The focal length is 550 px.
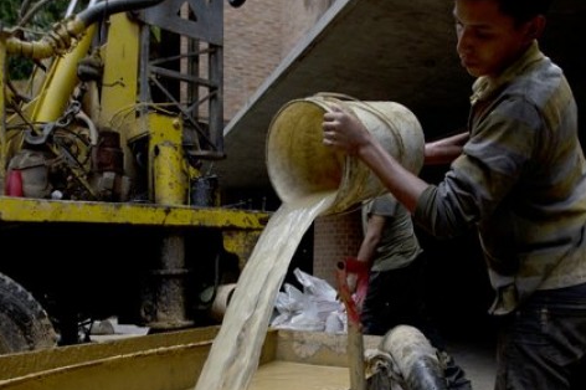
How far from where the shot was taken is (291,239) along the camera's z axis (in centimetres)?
181

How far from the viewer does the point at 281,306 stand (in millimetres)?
5904

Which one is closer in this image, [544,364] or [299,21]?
[544,364]

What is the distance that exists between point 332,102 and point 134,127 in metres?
3.50

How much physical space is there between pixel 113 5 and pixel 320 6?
4.96m

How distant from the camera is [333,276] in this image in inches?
344

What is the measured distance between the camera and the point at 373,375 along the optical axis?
209cm

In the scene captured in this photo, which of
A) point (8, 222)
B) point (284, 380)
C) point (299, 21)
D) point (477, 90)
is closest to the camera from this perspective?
point (477, 90)

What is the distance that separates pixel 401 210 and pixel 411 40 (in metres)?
1.83

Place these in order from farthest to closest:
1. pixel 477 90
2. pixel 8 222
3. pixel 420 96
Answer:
pixel 420 96 > pixel 8 222 > pixel 477 90

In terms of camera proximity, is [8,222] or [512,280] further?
[8,222]

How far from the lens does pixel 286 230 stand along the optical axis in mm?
1891

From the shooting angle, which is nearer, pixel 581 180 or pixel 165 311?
pixel 581 180

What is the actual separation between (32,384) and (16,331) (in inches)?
59.4

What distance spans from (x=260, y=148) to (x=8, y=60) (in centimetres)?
581

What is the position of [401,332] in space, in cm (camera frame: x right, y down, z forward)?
(48, 61, 240)

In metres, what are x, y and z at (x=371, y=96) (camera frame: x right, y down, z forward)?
(0.94, -1.15, 6.71)

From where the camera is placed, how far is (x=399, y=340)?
2.27m

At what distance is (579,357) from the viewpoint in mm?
1602

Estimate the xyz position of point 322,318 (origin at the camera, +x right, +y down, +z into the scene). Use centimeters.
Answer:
(29, 126, 546)

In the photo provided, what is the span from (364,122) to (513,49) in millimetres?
468

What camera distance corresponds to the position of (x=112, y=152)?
4505 mm

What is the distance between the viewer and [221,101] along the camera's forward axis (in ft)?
22.3
